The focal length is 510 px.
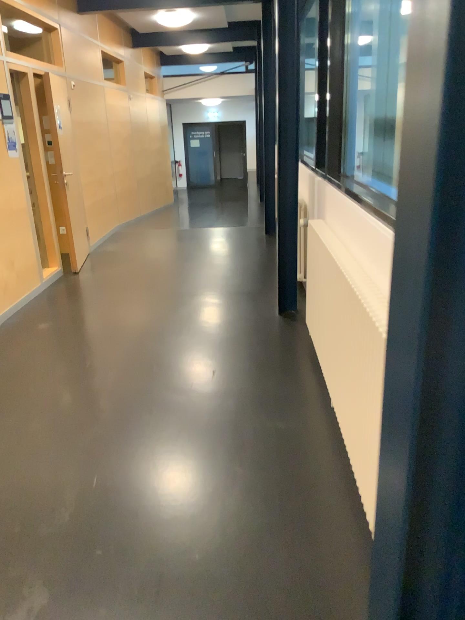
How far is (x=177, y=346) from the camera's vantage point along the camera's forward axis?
3.63 m

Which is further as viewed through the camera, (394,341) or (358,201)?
(358,201)

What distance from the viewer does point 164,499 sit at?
7.00 feet

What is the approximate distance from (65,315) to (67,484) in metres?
2.32

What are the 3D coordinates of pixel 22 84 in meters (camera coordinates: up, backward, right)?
(1.92, -4.50, -1.84)

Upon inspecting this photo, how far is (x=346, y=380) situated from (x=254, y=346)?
144 centimetres

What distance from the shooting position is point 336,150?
373 centimetres

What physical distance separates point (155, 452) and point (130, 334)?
1.56 meters

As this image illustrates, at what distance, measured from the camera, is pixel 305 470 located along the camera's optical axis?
7.48 feet

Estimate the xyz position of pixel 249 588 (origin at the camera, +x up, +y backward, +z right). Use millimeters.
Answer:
(-955, -1715, 60)

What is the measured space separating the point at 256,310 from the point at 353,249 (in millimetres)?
1886

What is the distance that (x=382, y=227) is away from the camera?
2080 millimetres

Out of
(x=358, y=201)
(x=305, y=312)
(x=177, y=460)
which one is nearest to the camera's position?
(x=177, y=460)

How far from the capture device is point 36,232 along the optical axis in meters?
4.87

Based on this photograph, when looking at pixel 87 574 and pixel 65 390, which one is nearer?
pixel 87 574

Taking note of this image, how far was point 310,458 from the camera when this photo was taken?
236 cm

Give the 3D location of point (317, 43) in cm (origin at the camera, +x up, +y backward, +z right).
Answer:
(191, -377, 63)

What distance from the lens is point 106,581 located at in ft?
5.77

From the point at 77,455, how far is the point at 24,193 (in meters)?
2.96

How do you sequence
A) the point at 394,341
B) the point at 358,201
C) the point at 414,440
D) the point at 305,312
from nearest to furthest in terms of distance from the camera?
the point at 394,341 → the point at 414,440 → the point at 358,201 → the point at 305,312

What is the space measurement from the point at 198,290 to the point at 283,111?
1.82m

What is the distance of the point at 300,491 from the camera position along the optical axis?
214 cm

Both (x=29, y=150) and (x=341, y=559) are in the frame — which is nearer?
(x=341, y=559)
